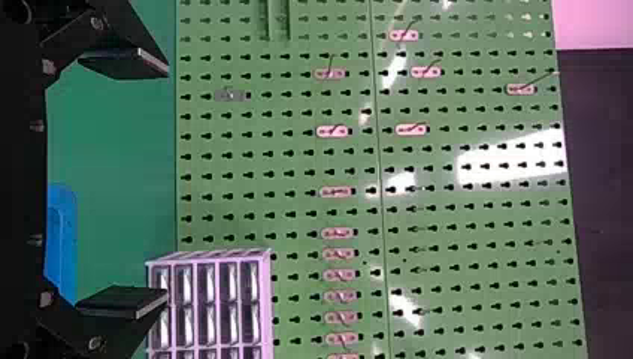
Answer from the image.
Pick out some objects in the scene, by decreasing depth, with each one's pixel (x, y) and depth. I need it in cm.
- pink pegboard hook: [511, 89], 84.3 cm
- pink pegboard hook: [394, 35], 84.2 cm
- pink pegboard hook: [420, 72], 83.5 cm
- pink pegboard hook: [321, 74], 82.5 cm
- pink pegboard hook: [408, 129], 82.1 cm
- pink pegboard hook: [335, 130], 80.9 cm
- green pegboard: [406, 204], 80.6 cm
- pink pegboard hook: [339, 190], 80.1 cm
- pink pegboard hook: [329, 232], 79.1 cm
- pink pegboard hook: [329, 253], 78.6 cm
- pink pegboard hook: [330, 274], 78.2 cm
- pink pegboard hook: [345, 295], 77.9 cm
- pink pegboard hook: [332, 317], 77.6 cm
- pink pegboard hook: [336, 338], 76.9 cm
- purple plastic rack: [220, 302], 61.5 cm
- blue plastic object: [61, 252], 26.7 cm

